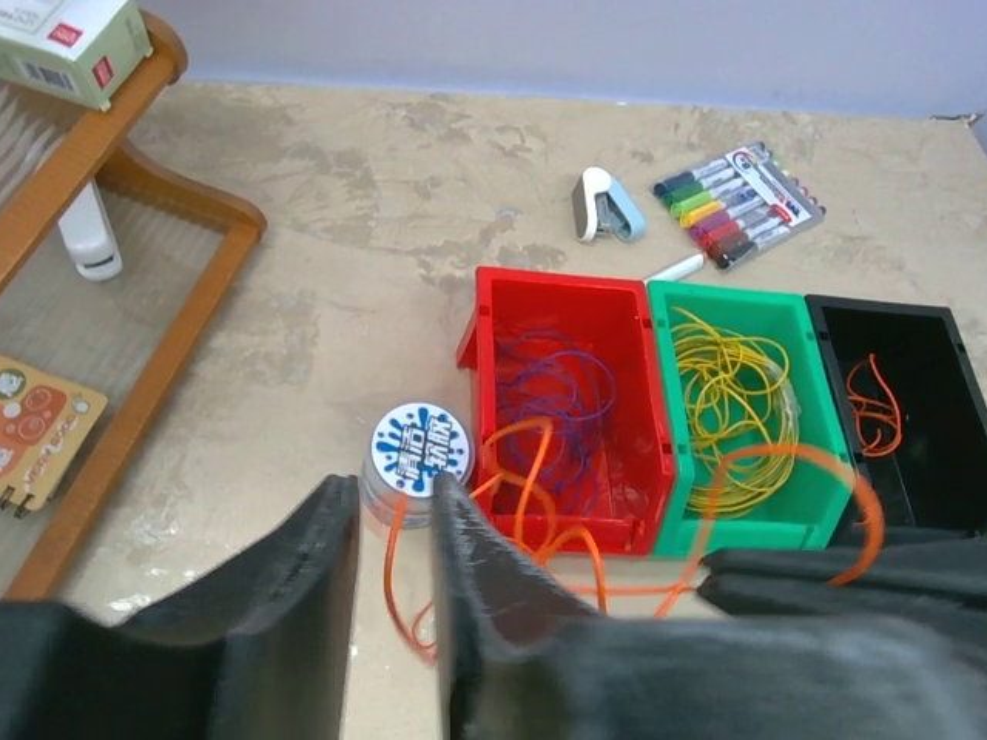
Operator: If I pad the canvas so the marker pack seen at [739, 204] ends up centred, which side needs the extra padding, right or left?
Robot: right
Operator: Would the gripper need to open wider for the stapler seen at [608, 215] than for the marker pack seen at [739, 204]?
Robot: no
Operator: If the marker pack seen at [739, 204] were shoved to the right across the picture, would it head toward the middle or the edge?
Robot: the edge
